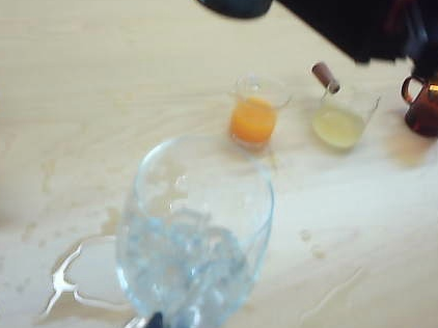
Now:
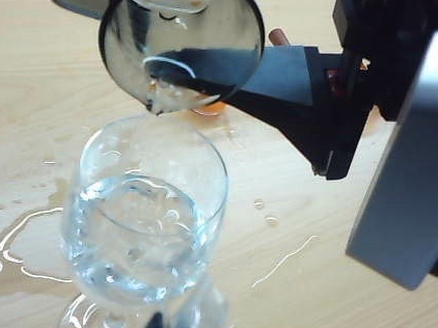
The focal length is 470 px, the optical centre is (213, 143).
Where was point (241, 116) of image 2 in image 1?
[286, 148]
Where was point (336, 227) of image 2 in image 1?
[386, 261]
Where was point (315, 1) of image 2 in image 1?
hidden
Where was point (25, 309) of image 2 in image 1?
out of view
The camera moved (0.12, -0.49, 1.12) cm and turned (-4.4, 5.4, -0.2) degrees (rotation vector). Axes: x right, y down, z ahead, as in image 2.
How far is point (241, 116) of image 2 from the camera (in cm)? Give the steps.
Same point in image 1: (286, 148)
Lens distortion: small
Corrected for the turn = (286, 148) rotated by (4.4, -5.4, 0.2) degrees = (241, 112)
Parallax in y = 112 - 116 = -4 px, too small to triangulate
Depth ~ 53.0 cm
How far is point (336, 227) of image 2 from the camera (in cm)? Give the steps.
Same point in image 1: (386, 261)
Lens distortion: small
Corrected for the turn = (386, 261) rotated by (4.4, -5.4, 0.2) degrees = (335, 221)
Parallax in y = 221 - 227 = -6 px, too small to triangulate
Depth ~ 46.1 cm
